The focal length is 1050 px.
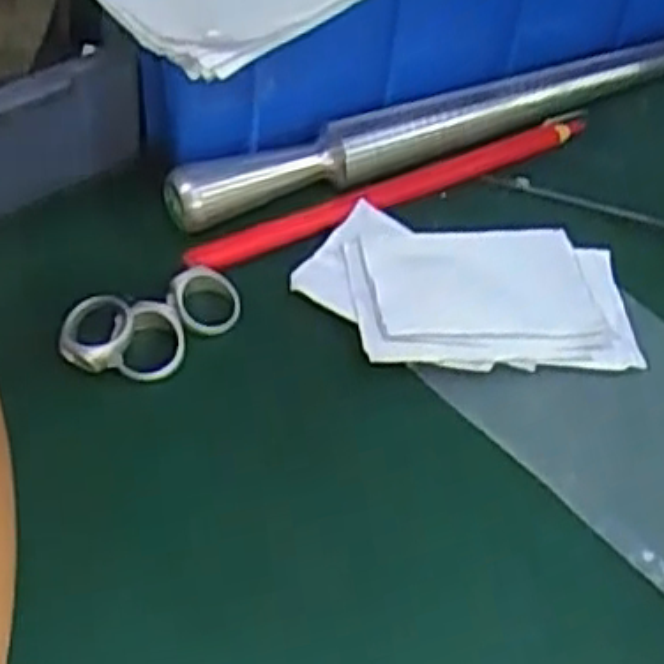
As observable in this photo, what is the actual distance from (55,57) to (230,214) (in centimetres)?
7.6

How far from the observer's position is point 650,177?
404 mm

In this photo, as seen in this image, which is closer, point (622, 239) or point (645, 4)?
point (622, 239)

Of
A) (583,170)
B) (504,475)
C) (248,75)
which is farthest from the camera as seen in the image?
(583,170)

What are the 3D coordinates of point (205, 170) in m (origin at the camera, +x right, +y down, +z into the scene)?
(-0.043, -0.055, 0.356)

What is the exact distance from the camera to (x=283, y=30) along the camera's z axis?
0.963ft

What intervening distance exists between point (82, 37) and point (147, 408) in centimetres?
12.6

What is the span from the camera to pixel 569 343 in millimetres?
336

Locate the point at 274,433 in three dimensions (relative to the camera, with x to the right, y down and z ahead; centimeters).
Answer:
(-1.7, 3.1, 31.9)

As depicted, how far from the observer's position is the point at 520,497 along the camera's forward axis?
1.008 ft

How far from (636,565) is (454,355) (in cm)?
8.0

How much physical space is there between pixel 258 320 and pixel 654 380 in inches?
5.00

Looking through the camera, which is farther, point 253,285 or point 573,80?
point 573,80

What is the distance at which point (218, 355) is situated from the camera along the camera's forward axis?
0.336m

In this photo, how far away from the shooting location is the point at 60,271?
0.356m

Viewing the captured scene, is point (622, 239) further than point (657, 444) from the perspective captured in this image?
Yes

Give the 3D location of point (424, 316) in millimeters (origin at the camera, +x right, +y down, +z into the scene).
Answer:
(29, -5, 331)

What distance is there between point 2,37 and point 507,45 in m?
0.184

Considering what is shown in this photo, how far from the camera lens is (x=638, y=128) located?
41.7cm

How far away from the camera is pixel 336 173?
373 mm

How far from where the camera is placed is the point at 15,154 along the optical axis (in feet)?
1.114

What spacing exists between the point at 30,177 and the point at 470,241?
0.151 m

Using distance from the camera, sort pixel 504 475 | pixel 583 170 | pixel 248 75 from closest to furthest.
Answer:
pixel 504 475
pixel 248 75
pixel 583 170
